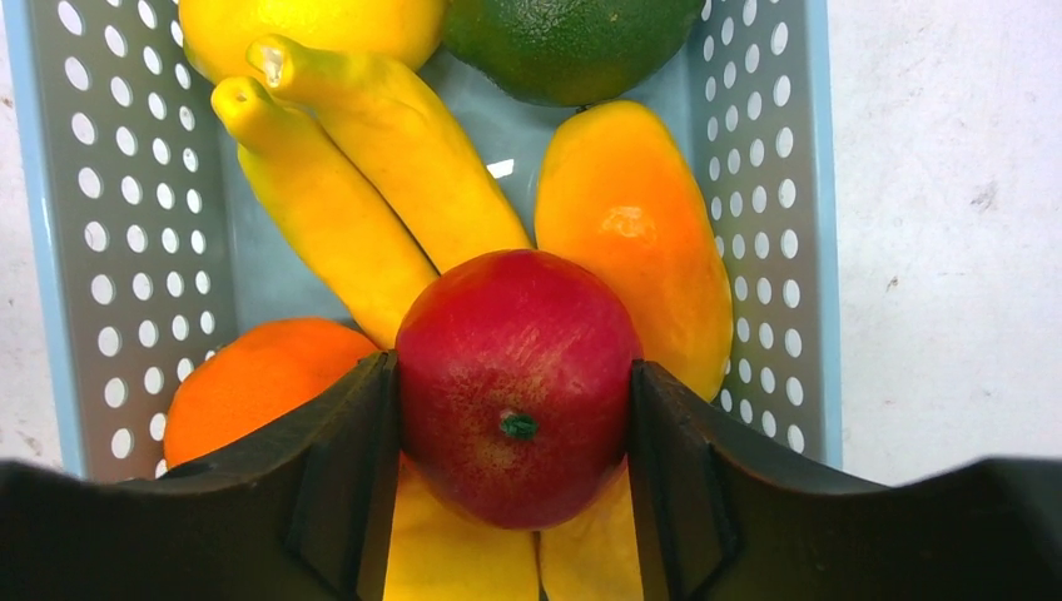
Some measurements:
If pixel rows were numbered from the bottom of the photo upward, which of the lemon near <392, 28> or the orange near <282, 363> would sit on a lower-numbered row? The orange.
Turned upside down by a half turn, would the image show the basket near <170, 268> in its left half? No.
